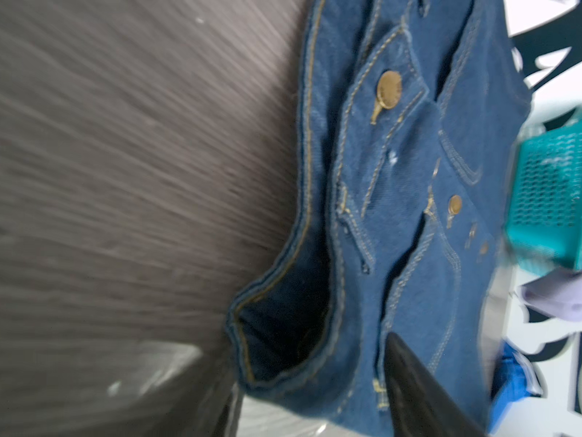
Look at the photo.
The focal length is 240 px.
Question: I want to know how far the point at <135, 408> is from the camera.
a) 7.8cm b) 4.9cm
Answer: a

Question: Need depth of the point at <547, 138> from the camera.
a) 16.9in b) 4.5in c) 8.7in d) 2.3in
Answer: a

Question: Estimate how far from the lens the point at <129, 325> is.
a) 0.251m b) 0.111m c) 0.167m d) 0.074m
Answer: d

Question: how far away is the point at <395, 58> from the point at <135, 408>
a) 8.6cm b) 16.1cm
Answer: b

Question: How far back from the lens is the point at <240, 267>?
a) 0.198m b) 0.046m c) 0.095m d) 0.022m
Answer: c

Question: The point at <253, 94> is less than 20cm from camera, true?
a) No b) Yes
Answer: b

